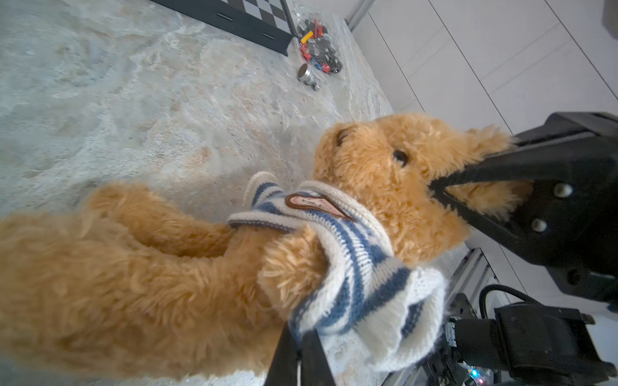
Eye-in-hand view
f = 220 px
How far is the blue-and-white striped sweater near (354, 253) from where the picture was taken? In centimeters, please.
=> About 9.2 centimeters
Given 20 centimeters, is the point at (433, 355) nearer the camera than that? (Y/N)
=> N
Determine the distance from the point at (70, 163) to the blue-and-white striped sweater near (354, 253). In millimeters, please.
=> About 238 millimeters
